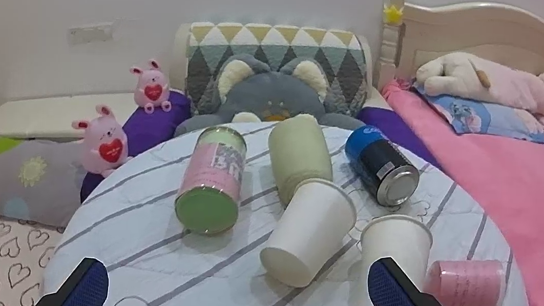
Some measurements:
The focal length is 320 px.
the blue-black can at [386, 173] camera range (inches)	14
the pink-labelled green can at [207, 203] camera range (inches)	12
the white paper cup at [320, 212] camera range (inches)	11
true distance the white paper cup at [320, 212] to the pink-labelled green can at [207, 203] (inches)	4
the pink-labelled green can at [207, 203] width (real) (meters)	0.06
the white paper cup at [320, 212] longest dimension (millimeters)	104
